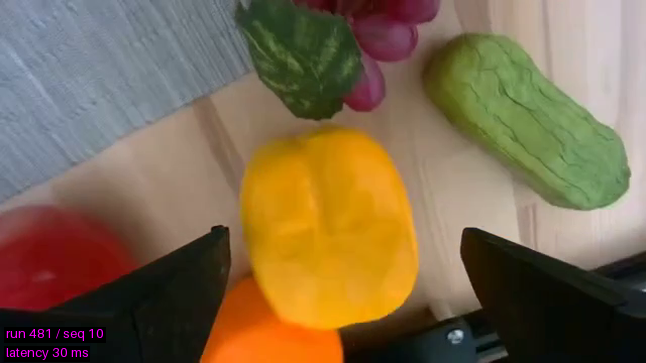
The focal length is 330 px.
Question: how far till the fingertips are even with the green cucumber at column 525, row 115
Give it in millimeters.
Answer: 42

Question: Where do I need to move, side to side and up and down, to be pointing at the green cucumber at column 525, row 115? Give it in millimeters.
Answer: right 75 and up 35

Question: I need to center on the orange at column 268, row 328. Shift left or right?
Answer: left

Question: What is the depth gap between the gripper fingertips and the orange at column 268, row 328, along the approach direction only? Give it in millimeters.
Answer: 21

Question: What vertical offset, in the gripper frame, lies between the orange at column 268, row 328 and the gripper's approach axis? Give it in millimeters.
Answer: down 58

